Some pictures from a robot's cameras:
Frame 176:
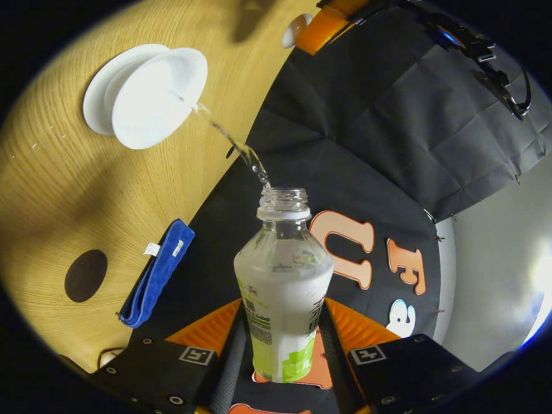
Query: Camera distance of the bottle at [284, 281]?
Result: ~83 millimetres
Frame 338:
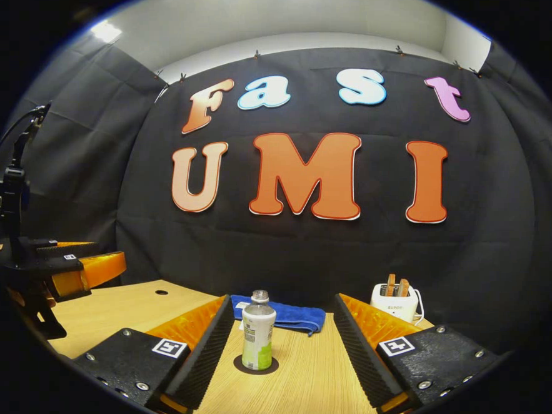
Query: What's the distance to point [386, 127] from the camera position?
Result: ~551 millimetres
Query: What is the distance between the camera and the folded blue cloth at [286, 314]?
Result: ~533 millimetres
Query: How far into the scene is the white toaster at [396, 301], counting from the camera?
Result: ~336 millimetres
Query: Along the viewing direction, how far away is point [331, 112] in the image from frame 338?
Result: ~624 millimetres
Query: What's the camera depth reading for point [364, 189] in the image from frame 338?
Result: ~552 millimetres
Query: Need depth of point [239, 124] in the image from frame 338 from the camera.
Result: ~738 millimetres
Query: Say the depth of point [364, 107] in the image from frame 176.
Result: ~758 millimetres
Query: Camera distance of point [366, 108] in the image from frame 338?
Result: ~584 millimetres
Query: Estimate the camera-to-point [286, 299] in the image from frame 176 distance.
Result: ~85 millimetres
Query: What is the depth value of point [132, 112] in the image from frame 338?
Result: ~875 millimetres
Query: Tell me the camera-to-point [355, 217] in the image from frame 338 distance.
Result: ~547 millimetres
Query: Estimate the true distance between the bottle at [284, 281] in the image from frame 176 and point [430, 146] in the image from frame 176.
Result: ~1178 millimetres
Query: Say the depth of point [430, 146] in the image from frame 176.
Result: ~803 millimetres
